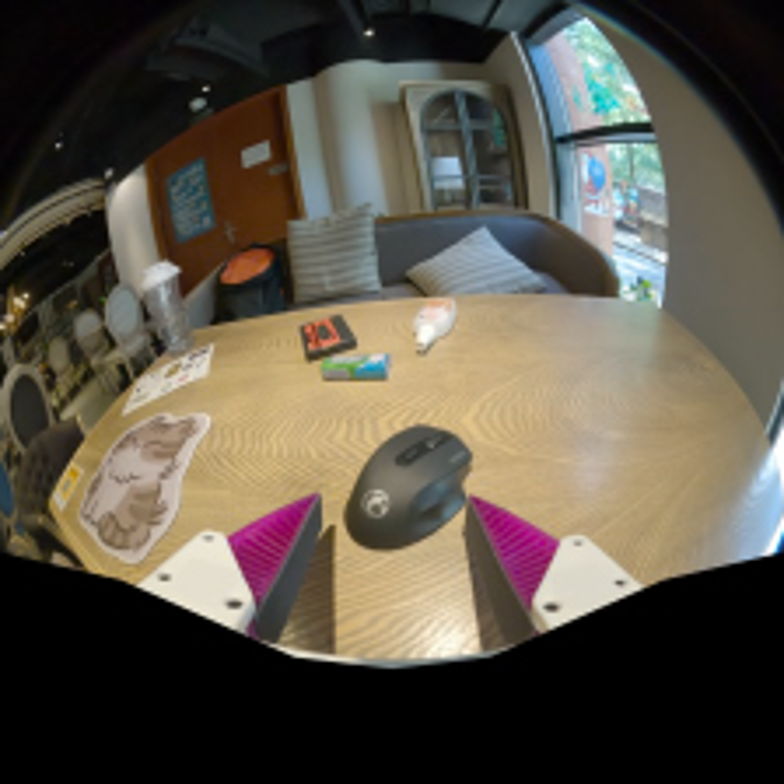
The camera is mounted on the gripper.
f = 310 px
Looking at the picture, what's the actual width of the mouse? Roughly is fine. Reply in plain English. The mouse has a width of 3 inches.
